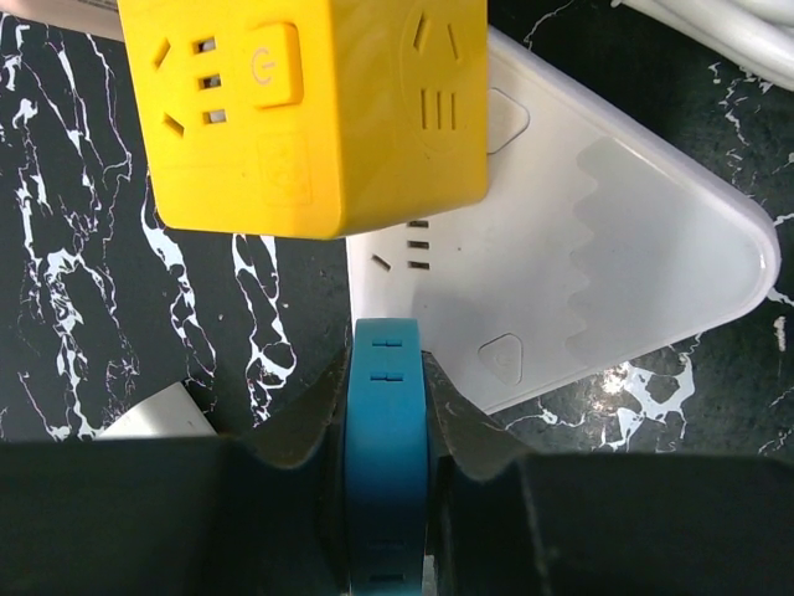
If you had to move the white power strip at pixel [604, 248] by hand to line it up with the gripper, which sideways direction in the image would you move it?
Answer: Left.
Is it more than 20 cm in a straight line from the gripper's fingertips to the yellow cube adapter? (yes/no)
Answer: No.
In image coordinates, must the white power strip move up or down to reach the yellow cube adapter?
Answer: Up.
